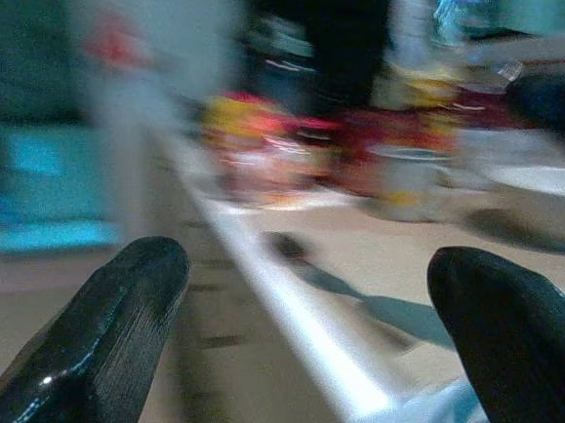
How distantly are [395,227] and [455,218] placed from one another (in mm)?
73

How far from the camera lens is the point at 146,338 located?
7.3cm

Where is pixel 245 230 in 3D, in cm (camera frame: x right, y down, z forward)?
(-3.4, 1.8, 37.2)

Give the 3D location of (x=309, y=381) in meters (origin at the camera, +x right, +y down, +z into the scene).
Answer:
(0.015, 0.090, 0.206)

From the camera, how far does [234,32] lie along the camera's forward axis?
67.1cm

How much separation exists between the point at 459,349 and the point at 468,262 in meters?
0.020

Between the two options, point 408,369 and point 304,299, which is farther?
point 304,299

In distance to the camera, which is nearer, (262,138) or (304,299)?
(304,299)

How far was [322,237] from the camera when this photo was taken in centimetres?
36.4

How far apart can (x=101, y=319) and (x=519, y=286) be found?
2.87 inches

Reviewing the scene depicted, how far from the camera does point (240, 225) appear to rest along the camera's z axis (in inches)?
15.11

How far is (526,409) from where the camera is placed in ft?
0.219

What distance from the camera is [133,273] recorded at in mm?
73

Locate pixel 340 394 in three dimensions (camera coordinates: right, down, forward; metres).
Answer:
(0.028, 0.087, 0.187)

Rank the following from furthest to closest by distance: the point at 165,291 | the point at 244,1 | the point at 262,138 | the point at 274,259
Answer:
the point at 244,1, the point at 262,138, the point at 274,259, the point at 165,291

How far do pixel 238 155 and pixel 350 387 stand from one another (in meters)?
0.329

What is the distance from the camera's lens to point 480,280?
83 mm

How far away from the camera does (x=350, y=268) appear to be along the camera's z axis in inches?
12.00

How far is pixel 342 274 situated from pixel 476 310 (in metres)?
0.215

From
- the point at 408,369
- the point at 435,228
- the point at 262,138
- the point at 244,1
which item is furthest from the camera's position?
the point at 244,1

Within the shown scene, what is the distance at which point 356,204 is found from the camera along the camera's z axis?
0.453 metres

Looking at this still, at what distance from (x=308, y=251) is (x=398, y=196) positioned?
0.168 meters

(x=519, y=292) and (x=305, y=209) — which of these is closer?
(x=519, y=292)
